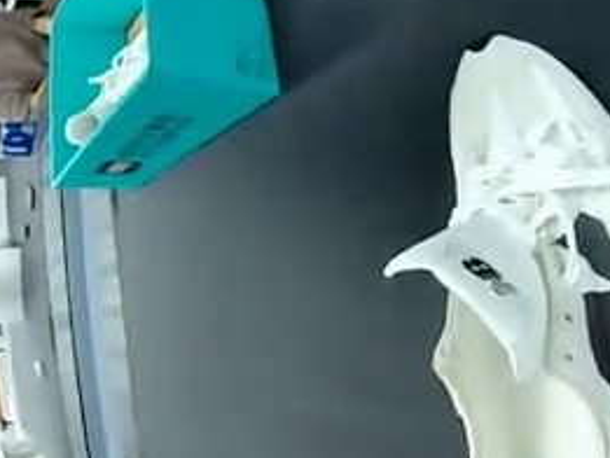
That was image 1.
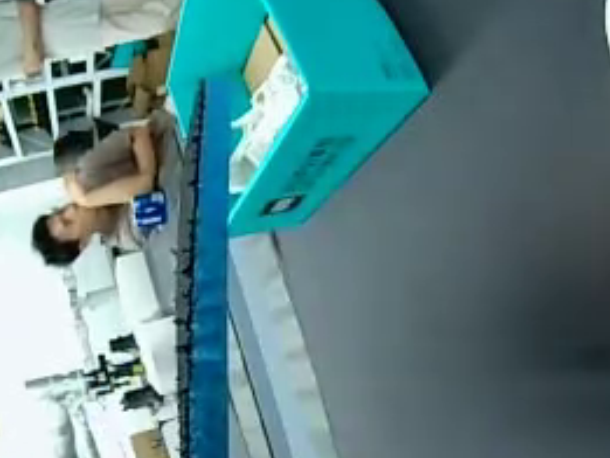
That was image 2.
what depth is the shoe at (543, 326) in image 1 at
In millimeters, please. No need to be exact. 177 mm.
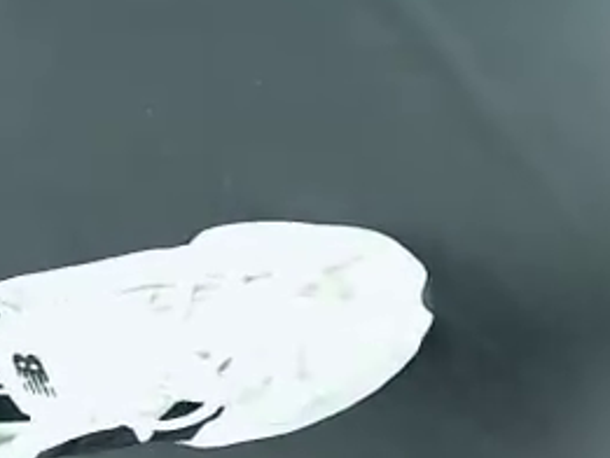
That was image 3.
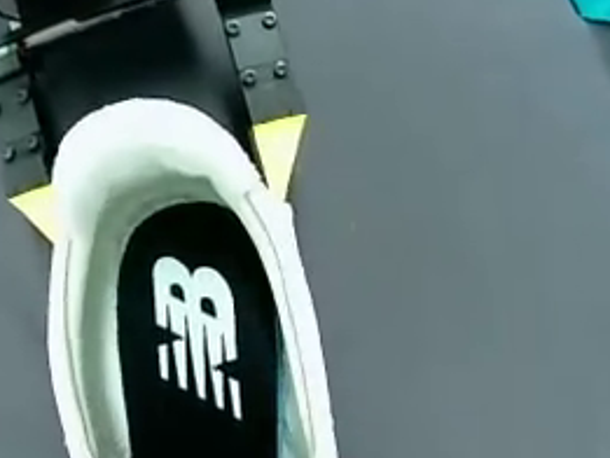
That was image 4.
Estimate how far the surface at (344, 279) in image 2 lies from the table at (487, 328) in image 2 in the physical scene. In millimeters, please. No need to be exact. 269 mm.
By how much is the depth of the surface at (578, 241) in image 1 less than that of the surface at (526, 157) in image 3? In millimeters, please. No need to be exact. 103 mm.
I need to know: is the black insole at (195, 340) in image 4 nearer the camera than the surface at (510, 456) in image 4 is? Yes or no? Yes.
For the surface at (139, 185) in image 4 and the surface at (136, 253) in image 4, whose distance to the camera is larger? The surface at (136, 253) in image 4.
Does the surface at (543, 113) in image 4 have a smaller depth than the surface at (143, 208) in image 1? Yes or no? Yes.
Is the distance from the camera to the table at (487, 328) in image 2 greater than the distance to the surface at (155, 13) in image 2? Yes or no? No.
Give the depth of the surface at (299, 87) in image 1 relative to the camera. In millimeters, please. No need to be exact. 454 mm.
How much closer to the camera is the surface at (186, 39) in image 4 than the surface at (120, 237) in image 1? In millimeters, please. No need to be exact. 582 mm.
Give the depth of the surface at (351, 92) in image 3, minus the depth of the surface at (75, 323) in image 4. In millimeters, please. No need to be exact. 170 mm.
